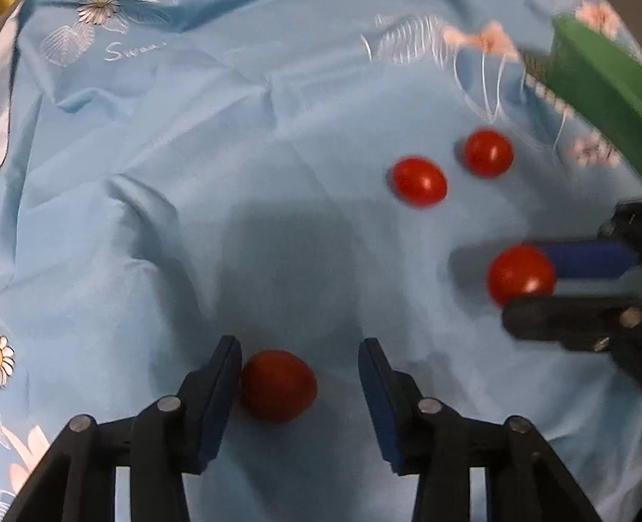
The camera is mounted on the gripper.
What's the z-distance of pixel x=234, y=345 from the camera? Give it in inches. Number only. 4.2
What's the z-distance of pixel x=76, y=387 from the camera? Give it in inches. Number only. 4.7
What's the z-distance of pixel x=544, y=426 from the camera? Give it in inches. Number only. 4.2
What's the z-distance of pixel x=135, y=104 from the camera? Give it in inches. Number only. 8.1
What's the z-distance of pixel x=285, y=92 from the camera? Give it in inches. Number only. 7.0
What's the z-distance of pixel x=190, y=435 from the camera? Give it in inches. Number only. 2.5
